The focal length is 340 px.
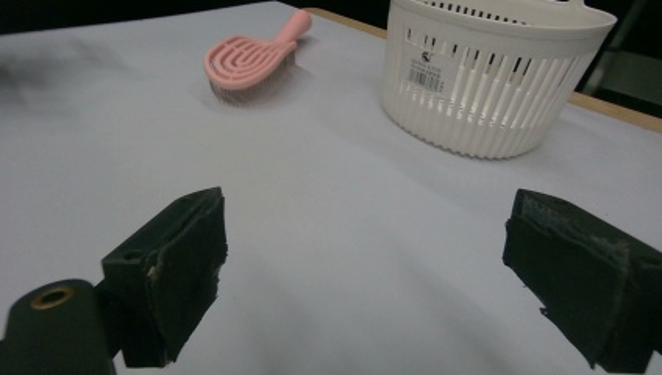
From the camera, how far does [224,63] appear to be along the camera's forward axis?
31.8 centimetres

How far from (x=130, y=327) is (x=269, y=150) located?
208mm

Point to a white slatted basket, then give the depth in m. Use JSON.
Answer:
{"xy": [491, 74], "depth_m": 0.226}

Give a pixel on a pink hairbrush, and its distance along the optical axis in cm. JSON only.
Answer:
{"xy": [249, 55], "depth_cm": 33.0}

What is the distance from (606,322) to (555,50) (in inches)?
7.96

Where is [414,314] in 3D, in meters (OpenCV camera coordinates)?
(0.041, 0.062, 0.164)

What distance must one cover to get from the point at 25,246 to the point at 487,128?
300mm

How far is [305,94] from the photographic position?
13.47 inches

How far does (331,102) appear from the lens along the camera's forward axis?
13.12 inches

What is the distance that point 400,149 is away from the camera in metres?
0.27

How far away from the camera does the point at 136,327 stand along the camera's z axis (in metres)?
0.06

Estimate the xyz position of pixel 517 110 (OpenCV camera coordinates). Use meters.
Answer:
(0.132, -0.054, 0.239)

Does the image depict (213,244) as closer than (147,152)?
Yes

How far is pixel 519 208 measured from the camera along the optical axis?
0.09m

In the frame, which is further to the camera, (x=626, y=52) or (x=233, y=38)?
(x=626, y=52)

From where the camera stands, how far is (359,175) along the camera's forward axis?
0.25m

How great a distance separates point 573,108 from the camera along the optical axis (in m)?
0.35

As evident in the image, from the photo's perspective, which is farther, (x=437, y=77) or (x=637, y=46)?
(x=637, y=46)

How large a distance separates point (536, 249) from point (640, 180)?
260 mm
